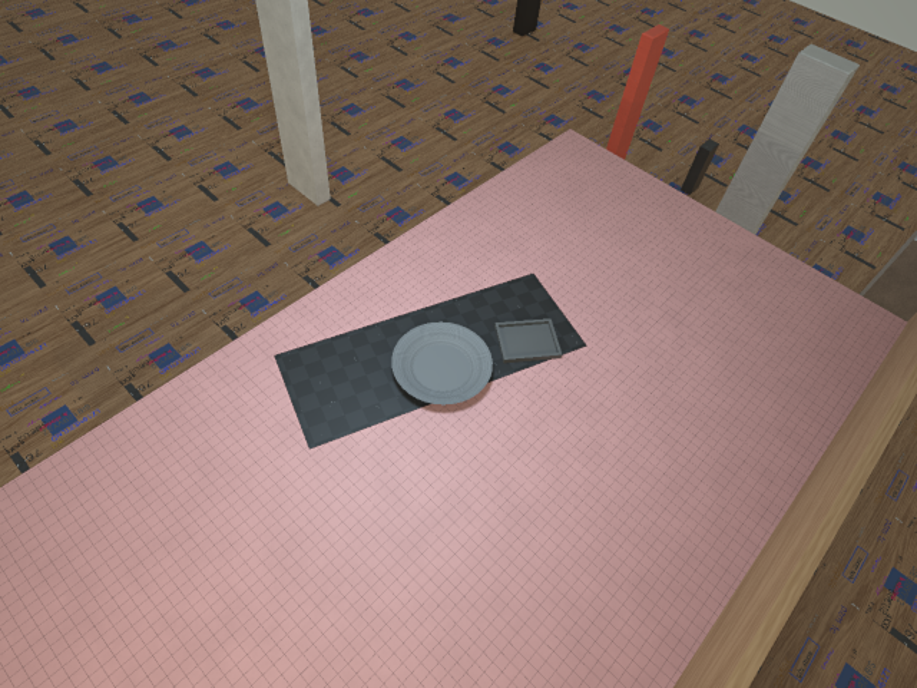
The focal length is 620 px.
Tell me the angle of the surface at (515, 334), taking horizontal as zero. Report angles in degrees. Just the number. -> 1
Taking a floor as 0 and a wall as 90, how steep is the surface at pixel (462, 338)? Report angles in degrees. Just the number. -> 27
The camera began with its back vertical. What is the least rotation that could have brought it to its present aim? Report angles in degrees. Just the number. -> 53
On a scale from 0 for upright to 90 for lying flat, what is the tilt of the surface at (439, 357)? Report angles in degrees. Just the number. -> 90
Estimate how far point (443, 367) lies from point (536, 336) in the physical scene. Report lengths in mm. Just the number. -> 206
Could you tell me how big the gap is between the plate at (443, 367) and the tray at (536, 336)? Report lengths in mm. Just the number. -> 28
